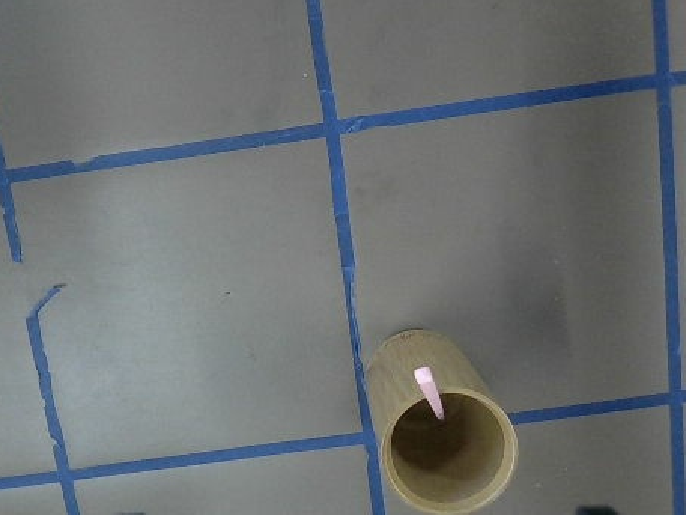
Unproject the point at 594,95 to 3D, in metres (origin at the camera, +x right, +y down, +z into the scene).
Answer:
(0.179, -0.115, 0.505)

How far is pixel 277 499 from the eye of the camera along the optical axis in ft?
1.813

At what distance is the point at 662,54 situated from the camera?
1.645 ft

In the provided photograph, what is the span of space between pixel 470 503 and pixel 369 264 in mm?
185

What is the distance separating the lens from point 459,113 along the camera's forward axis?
19.85 inches

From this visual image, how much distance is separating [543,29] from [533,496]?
35.5cm

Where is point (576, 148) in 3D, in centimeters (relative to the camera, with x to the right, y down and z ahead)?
(16.8, -7.9, 51.1)

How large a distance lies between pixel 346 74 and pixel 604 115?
18.6 cm

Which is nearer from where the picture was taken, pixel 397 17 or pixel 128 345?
pixel 397 17

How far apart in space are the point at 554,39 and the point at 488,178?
10.5cm

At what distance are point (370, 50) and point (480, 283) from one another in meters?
0.188

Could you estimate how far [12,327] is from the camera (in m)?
0.523

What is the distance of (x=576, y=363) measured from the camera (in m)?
0.539

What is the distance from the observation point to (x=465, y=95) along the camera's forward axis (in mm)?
502

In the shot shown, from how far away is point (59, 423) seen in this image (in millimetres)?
537

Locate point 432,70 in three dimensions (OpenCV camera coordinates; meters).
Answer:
(0.063, -0.133, 0.498)

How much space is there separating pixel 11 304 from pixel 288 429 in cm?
23.3

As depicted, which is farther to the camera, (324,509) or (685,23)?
(324,509)

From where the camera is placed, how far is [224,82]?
0.495 meters

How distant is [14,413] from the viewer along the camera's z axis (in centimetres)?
53.4

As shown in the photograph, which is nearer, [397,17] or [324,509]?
[397,17]
